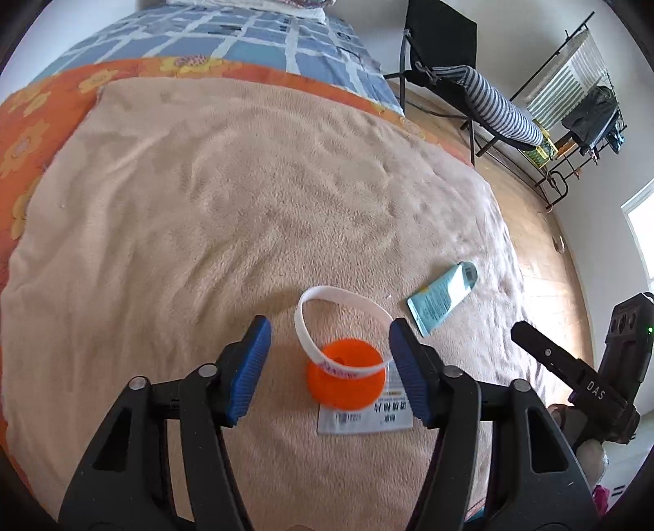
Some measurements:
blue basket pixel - no blue basket in this image
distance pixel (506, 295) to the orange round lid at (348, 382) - 28.7 centimetres
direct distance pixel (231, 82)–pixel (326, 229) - 21.6 centimetres
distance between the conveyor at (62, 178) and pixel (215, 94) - conveyor not found
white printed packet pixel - (359, 418)
